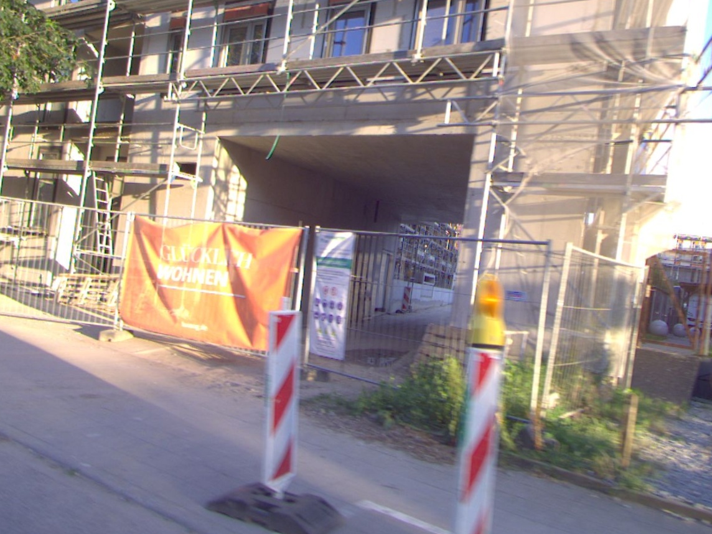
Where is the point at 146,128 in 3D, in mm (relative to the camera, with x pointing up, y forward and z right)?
(3444, 16428, -5381)

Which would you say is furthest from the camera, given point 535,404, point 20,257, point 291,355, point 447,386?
point 20,257

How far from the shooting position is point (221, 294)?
9081 mm

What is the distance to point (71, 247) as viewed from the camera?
18.9 m

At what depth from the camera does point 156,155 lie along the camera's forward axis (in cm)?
1605

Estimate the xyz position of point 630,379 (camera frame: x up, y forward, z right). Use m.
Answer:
(-1.60, 8.71, 4.04)

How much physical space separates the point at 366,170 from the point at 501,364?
515 inches

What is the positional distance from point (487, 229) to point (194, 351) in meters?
5.22

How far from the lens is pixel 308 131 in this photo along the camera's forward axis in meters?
13.1

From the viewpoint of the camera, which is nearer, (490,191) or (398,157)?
(490,191)

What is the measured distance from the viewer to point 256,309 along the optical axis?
28.4ft

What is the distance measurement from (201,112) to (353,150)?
376 centimetres

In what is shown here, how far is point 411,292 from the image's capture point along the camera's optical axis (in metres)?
28.3

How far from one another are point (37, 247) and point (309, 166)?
863 centimetres

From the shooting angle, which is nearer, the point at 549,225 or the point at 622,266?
the point at 622,266

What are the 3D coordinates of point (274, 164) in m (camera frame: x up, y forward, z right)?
(2.57, 16.29, -2.12)

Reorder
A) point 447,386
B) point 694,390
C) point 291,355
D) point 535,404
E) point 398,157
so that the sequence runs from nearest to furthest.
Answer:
point 291,355 < point 535,404 < point 447,386 < point 694,390 < point 398,157

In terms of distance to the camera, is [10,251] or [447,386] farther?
[10,251]

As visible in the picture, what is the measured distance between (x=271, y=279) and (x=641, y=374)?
6.11 metres

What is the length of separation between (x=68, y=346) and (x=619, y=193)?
8105mm

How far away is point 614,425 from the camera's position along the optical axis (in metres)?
6.75

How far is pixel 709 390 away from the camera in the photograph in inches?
401

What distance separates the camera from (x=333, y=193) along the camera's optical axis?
1835cm
